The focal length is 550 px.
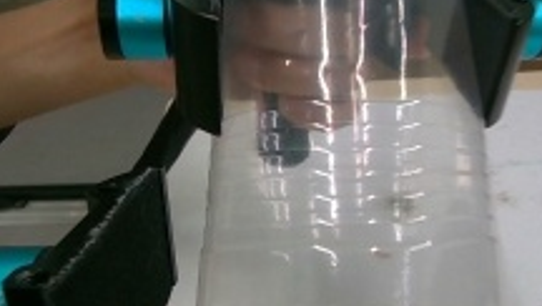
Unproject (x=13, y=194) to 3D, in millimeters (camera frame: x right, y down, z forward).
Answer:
(-736, 121, 1648)

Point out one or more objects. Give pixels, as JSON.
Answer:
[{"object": "cup", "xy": [355, 144]}]

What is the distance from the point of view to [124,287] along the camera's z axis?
8.3 centimetres

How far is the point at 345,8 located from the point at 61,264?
63 millimetres

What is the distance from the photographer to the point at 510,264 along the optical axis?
0.311 m

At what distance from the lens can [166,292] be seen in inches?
3.89

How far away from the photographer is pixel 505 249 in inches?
12.73

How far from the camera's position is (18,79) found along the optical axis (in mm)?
351

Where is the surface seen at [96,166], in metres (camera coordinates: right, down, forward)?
(-0.557, 0.046, 1.825)

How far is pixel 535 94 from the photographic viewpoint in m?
0.508

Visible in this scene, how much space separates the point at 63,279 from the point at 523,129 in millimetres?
456

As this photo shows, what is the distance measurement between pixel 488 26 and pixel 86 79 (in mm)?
280

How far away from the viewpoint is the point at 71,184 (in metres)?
1.725

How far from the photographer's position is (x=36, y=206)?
5.408 ft
